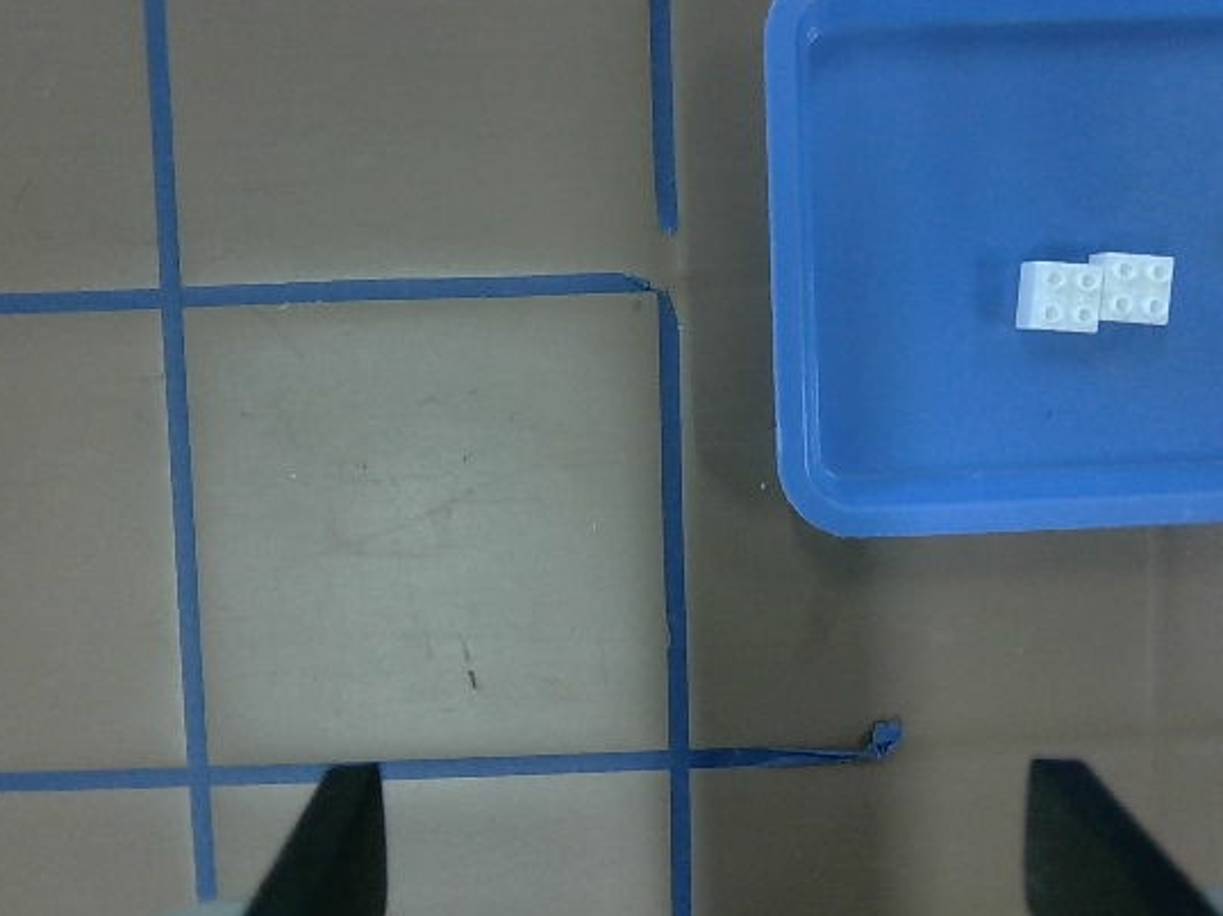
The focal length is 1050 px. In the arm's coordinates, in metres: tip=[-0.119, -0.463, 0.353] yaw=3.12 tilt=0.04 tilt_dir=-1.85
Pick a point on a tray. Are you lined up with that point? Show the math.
Tray: pixel (919, 439)
Going straight down, the gripper lands at: (647, 462)
Offset right in the picture: about 0.135 m
Offset up in the picture: about 0.010 m
Picture right, in the arm's axes = (cos(yaw), sin(yaw)) = (cos(3.12), sin(3.12)) = (-1.000, 0.022)
Picture up, in the arm's axes = (-sin(yaw), cos(yaw)) = (-0.022, -1.000)
Move = offset right * picture right + offset up * picture up = 0.135 * (-1.000, 0.022) + 0.010 * (-0.022, -1.000) = (-0.135, -0.007) m
Target = tip + move = (-0.119, -0.463) + (-0.135, -0.007) = (-0.254, -0.470) m
Distance to move = sqrt((-0.135)^2 + (-0.007)^2) = 0.135 m
Lined up (within 0.02 m)? 0.135 >= 0.02, so no
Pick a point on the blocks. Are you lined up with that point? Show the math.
Blocks: pixel (1094, 294)
Going straight down, the gripper lands at: (647, 462)
Offset right in the picture: about 0.210 m
Offset up in the picture: about 0.081 m
Picture right, in the arm's axes = (cos(yaw), sin(yaw)) = (cos(3.12), sin(3.12)) = (-1.000, 0.022)
Picture up, in the arm's axes = (-sin(yaw), cos(yaw)) = (-0.022, -1.000)
Move = offset right * picture right + offset up * picture up = 0.210 * (-1.000, 0.022) + 0.081 * (-0.022, -1.000) = (-0.212, -0.076) m
Target = tip + move = (-0.119, -0.463) + (-0.212, -0.076) = (-0.331, -0.539) m
Distance to move = sqrt((-0.212)^2 + (-0.076)^2) = 0.225 m
Lined up (within 0.02 m)? 0.225 >= 0.02, so no
